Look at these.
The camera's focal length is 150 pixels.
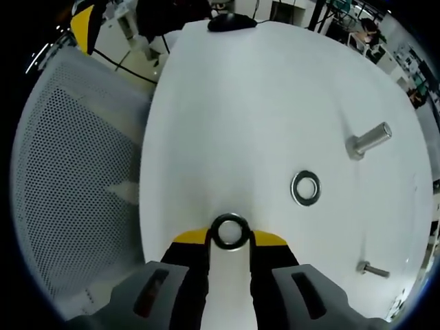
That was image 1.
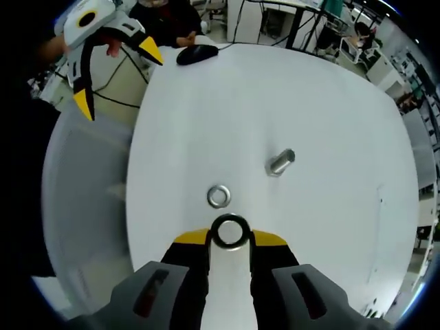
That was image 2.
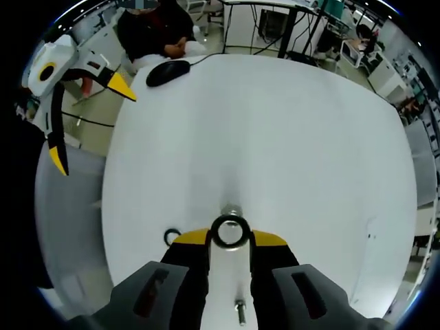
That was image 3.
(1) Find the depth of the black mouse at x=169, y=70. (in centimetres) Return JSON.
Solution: {"result_cm": 25.5}
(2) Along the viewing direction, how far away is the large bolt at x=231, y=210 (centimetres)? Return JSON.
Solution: {"result_cm": 19.4}
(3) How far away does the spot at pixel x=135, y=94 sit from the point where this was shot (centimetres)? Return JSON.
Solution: {"result_cm": 27.3}
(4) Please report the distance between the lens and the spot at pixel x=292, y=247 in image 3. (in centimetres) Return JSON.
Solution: {"result_cm": 19.1}
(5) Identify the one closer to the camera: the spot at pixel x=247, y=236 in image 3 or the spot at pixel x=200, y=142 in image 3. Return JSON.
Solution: {"result": "spot at pixel x=247, y=236 in image 3"}
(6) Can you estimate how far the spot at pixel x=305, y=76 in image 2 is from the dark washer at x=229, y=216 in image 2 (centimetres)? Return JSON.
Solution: {"result_cm": 38.0}
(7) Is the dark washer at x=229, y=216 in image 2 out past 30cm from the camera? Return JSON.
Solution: {"result": false}
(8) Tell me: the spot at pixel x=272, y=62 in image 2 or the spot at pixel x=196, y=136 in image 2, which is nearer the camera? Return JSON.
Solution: {"result": "spot at pixel x=196, y=136 in image 2"}
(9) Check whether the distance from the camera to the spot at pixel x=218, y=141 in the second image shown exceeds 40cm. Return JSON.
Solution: {"result": false}
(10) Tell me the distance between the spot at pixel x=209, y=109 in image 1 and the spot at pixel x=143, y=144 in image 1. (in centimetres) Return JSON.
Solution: {"result_cm": 8.2}
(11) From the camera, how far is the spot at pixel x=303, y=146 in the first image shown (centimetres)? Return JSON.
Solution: {"result_cm": 13.6}
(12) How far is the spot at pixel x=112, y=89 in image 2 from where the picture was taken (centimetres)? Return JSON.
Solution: {"result_cm": 109.8}
